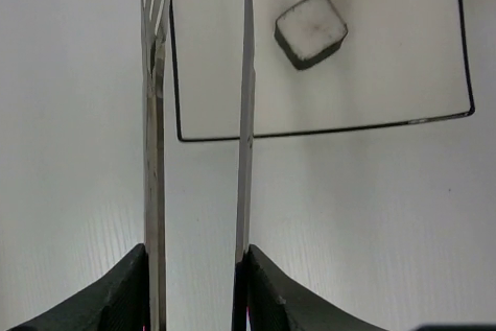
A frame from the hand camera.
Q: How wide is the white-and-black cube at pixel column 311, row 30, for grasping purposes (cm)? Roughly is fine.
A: 4 cm
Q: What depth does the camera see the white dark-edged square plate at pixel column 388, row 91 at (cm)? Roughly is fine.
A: 31 cm
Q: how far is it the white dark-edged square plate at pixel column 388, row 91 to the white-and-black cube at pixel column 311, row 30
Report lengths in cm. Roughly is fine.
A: 8 cm
